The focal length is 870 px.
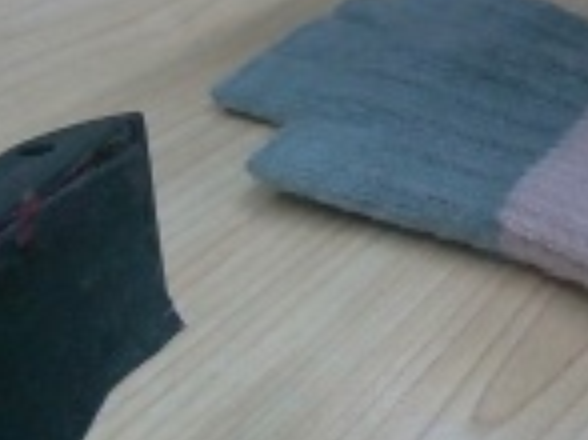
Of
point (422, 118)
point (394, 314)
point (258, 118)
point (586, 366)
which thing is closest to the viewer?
point (586, 366)

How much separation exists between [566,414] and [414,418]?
1.08 inches

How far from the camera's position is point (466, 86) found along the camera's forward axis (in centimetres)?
22.3

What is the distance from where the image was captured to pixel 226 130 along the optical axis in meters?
0.247

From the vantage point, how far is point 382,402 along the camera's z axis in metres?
0.166

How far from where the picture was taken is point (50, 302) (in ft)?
0.266

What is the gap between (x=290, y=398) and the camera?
171mm

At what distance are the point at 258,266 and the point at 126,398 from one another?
3.9 centimetres

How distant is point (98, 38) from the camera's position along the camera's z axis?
11.93 inches

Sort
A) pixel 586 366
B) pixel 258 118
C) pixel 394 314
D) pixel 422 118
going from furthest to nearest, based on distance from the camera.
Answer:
pixel 258 118 > pixel 422 118 > pixel 394 314 > pixel 586 366

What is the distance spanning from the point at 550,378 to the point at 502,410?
0.038 feet

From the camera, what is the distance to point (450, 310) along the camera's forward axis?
0.179 metres

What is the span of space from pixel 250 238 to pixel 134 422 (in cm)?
5.1

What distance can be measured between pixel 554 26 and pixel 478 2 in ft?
0.093

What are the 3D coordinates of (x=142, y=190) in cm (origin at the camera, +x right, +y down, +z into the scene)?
(-1.5, -0.3, 9.4)

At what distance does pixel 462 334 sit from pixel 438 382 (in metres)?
0.012

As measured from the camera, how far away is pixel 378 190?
19.7cm

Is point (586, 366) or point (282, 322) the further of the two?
point (282, 322)

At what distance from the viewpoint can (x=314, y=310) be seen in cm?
18.7

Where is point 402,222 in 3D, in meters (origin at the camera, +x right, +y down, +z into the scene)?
(0.024, 0.001, 0.196)

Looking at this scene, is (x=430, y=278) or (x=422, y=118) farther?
(x=422, y=118)

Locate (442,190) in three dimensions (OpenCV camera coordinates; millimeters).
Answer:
(33, -6, 191)

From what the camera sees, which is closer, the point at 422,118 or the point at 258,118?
the point at 422,118
